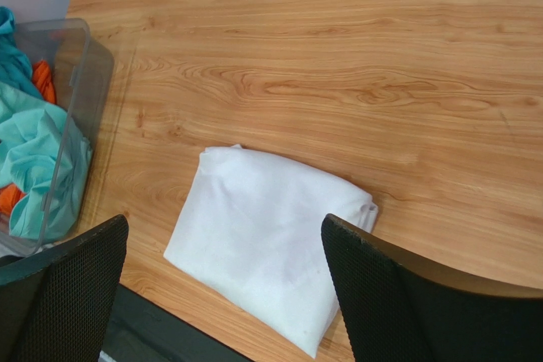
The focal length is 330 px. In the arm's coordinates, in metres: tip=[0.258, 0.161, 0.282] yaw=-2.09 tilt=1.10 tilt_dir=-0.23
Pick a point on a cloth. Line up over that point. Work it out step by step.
Cloth: pixel (246, 245)
Going straight down, the gripper lands at: (342, 221)
Gap right in the picture ~ -0.111 m
Gap up in the picture ~ -0.029 m
Picture right, in the arm's axes = (cos(yaw), sin(yaw)) = (cos(-2.09), sin(-2.09)) = (-0.496, -0.868)
Picture up, in the arm's axes = (-sin(yaw), cos(yaw)) = (0.868, -0.496)
Move = gap right * picture right + gap up * picture up = -0.111 * (-0.496, -0.868) + (-0.029) * (0.868, -0.496) = (0.030, 0.111) m
Target = tip + move = (0.258, 0.161) + (0.030, 0.111) = (0.288, 0.272) m
Length of the move = sqrt(0.030**2 + 0.111**2) = 0.115 m
Already lined up (within 0.02 m)? 0.115 >= 0.02, so no
